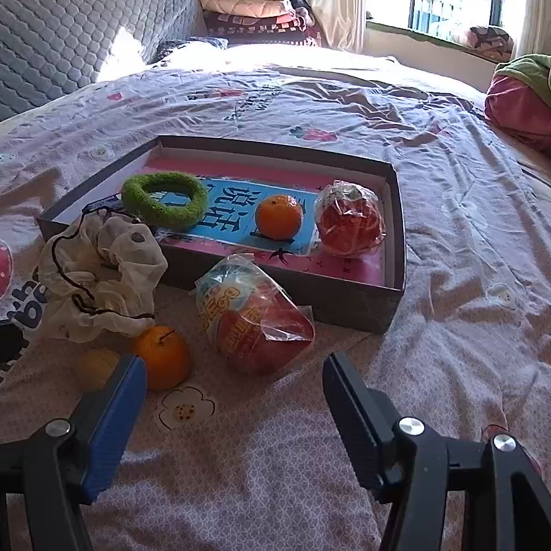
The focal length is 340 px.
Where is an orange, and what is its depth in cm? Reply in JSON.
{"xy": [279, 213], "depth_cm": 26.6}
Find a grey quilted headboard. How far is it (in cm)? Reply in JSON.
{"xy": [0, 60], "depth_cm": 58.7}
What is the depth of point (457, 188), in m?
0.38
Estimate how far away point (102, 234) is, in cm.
21.7
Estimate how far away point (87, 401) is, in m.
0.09
